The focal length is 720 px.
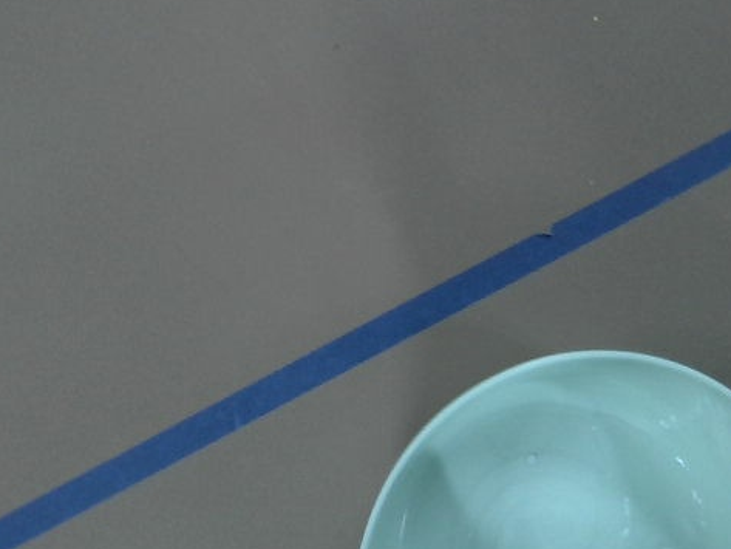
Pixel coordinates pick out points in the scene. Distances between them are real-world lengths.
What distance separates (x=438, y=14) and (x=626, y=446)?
137 millimetres

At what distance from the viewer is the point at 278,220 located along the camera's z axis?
21.6 centimetres

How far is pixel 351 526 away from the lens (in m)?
0.221

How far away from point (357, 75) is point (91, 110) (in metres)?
0.080

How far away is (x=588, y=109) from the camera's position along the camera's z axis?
215 millimetres

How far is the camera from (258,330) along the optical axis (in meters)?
0.218

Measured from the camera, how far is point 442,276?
217mm

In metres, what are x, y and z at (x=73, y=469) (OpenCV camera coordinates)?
(-0.088, 0.059, 0.219)

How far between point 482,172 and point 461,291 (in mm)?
37

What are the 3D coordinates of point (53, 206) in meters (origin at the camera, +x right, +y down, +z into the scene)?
(-0.093, -0.020, 0.216)

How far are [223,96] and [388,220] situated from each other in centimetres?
6.2

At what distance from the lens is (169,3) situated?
21.3 centimetres

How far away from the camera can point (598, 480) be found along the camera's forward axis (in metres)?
0.204

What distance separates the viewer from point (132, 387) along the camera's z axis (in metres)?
0.218

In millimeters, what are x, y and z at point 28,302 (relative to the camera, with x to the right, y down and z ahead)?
(-101, 8, 217)

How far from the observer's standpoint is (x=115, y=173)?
215mm

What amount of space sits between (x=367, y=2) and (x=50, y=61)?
96mm

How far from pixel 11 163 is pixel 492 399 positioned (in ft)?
0.517
